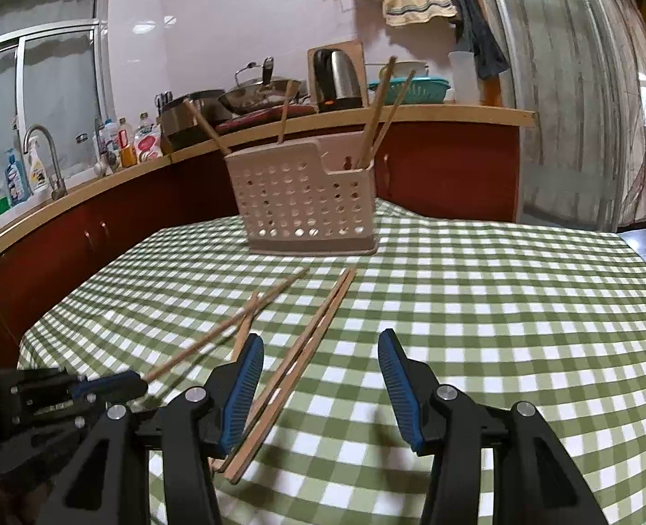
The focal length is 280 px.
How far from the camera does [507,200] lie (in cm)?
57.4

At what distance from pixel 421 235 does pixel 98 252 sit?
0.863m

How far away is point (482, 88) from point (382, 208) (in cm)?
81.3

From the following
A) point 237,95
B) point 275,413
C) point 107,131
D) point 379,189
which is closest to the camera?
point 275,413

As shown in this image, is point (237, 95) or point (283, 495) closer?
point (283, 495)

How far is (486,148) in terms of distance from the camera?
1.764ft

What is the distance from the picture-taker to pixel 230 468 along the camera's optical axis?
0.123m

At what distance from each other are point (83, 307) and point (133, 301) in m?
0.137

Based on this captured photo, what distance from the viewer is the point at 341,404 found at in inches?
6.58

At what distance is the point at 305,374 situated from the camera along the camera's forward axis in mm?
195

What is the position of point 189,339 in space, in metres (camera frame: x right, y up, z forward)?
(-0.131, -0.075, 0.245)

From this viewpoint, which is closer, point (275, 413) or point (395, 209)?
point (275, 413)

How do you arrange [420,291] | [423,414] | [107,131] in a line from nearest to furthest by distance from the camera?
[423,414], [420,291], [107,131]

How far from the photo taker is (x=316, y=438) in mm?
147

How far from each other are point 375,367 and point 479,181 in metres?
0.586

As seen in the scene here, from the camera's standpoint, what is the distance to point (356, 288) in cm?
28.6

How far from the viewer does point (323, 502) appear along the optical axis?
0.356 feet

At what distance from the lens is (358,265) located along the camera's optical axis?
0.326m

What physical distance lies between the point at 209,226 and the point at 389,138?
460 millimetres

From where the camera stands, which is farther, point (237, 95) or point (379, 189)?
point (237, 95)

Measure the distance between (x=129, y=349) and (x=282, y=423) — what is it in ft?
0.650

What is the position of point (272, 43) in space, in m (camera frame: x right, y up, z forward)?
(-0.241, 1.071, 1.047)

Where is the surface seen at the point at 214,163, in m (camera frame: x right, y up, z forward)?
(-0.353, 0.327, 0.830)
